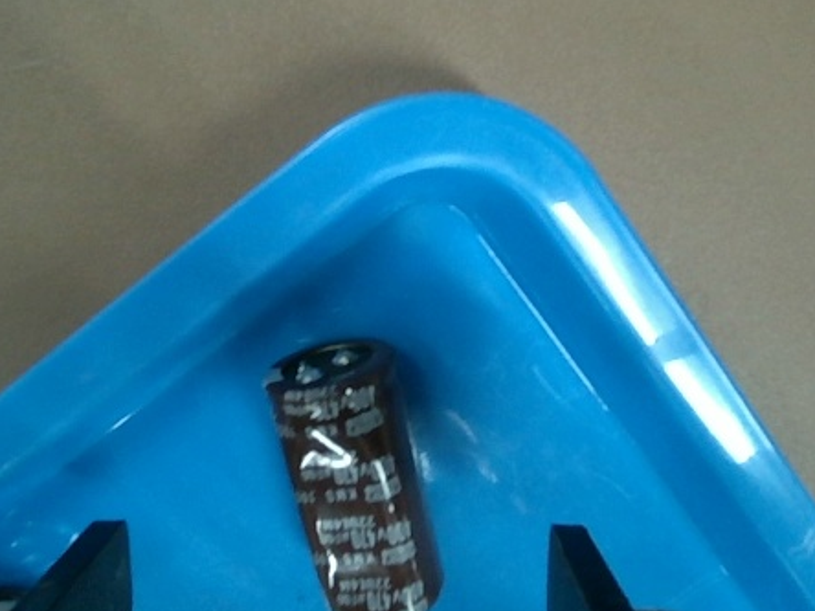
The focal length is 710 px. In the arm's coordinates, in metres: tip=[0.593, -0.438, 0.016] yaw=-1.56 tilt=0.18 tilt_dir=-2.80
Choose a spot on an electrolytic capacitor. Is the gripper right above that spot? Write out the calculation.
Electrolytic capacitor: at (355, 479)
Where the gripper would land: (339, 563)
Offset right in the image ≈ 0.004 m
Offset up in the image ≈ 0.026 m
Image right, in the arm's axes = (cos(yaw), sin(yaw)) = (cos(-1.56), sin(-1.56)) = (0.011, -1.000)
Image up, in the arm's axes = (-sin(yaw), cos(yaw)) = (1.000, 0.011)
Move = offset right · image right + offset up · image up = 0.004 · (0.011, -1.000) + 0.026 · (1.000, 0.011) = (0.026, -0.004) m
Goal = tip + move = (0.593, -0.438) + (0.026, -0.004) = (0.619, -0.442) m
Distance to move = √(0.026² + (-0.004)²) = 0.026 m
Lined up (within 0.02 m)? 0.026 ≥ 0.02, so no
